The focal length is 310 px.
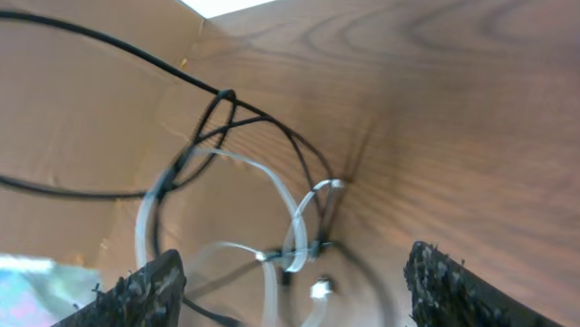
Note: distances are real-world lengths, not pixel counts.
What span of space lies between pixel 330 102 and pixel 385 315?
27.4 cm

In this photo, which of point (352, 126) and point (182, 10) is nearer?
point (352, 126)

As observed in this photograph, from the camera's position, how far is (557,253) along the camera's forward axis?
225 mm

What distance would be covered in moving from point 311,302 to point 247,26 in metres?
0.598

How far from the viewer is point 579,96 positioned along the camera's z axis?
0.246 metres

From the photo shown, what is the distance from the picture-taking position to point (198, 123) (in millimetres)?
716

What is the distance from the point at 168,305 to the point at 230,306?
39.0cm

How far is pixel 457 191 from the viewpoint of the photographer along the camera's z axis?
0.286 meters

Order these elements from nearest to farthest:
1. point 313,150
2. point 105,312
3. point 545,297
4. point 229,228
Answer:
point 105,312 < point 545,297 < point 313,150 < point 229,228

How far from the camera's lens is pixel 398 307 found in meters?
0.288

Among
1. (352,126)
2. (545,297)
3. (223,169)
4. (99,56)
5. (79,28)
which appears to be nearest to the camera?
(545,297)

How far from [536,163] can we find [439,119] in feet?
0.311

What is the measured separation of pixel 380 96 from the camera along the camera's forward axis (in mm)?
381

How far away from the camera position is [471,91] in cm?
30.6

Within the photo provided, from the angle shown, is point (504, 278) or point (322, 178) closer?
point (504, 278)

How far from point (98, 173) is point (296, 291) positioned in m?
0.736

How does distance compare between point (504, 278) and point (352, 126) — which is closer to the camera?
point (504, 278)

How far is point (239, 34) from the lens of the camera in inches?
28.34

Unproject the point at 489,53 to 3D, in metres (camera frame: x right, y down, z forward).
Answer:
(0.198, -0.110, 0.306)

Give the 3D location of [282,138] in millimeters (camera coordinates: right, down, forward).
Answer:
(-12, -40, 487)

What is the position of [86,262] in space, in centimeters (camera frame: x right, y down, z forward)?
(-60.3, 29.3, 90.5)

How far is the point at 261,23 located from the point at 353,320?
1.939 feet

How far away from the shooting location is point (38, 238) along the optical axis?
822mm
